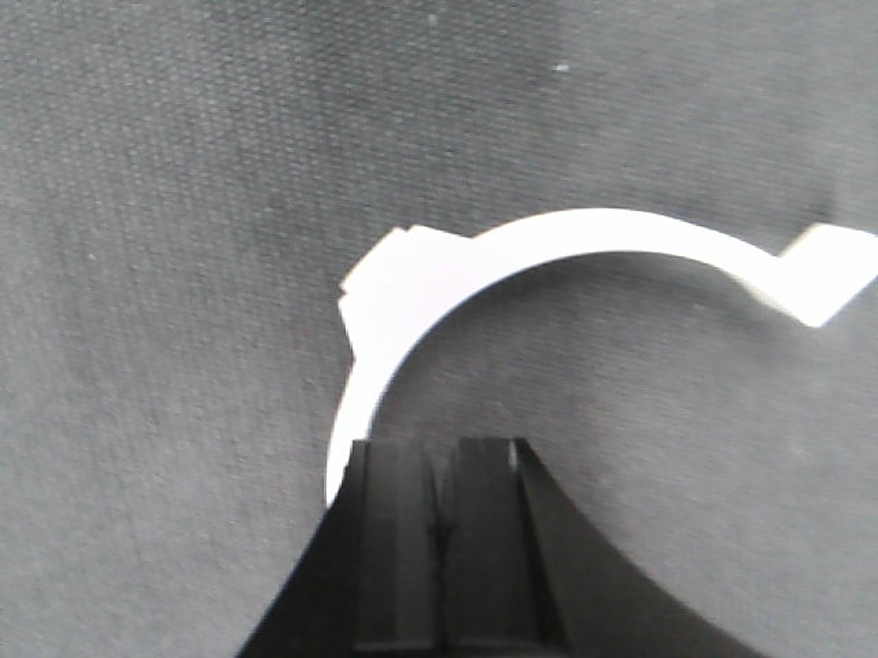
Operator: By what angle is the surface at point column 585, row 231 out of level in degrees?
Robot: 14
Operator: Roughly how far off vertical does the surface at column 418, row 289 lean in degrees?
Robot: 22
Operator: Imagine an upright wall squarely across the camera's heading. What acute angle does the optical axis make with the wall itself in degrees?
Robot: 16
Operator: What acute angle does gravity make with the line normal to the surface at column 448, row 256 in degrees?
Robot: 73
